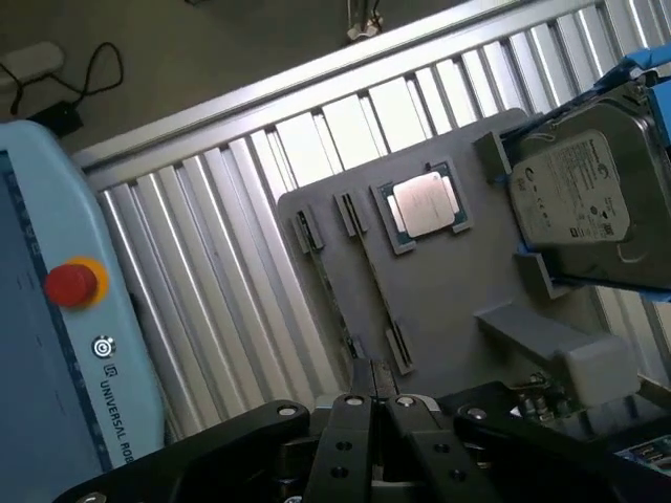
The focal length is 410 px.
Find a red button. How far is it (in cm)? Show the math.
Position in the image: (70, 283)
Opposite edges: (70, 264), (70, 307)
Size in the image = 307 - 264 = 43 px
Actual size ≈ 2.9 cm
Depth = focal length * actual size / size in the image = 410 * 2.9 / 43 = 27.7 cm
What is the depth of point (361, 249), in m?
0.327
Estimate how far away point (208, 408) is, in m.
0.340
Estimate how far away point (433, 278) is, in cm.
32.6
